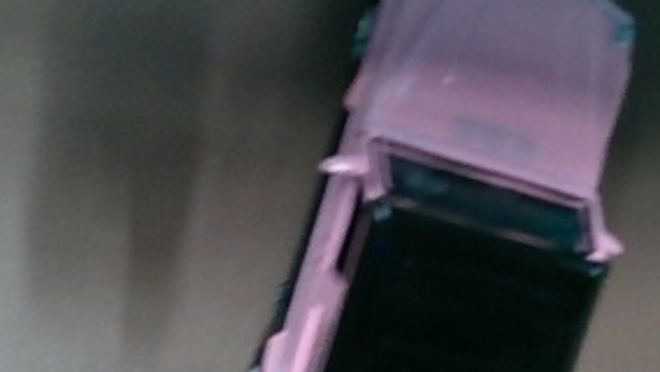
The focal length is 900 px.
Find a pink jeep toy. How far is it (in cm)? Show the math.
Pixel: (419, 352)
Edges: (303, 247), (579, 343)
Size in pixels = √((579 − 303)² + (343 − 247)²) = 292 px
Actual size ≈ 5.4 cm
Depth = focal length × actual size / size in pixels = 900 × 5.4 / 292 = 16.6 cm
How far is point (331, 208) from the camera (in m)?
0.170
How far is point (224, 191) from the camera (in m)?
0.194
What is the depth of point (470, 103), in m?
0.164
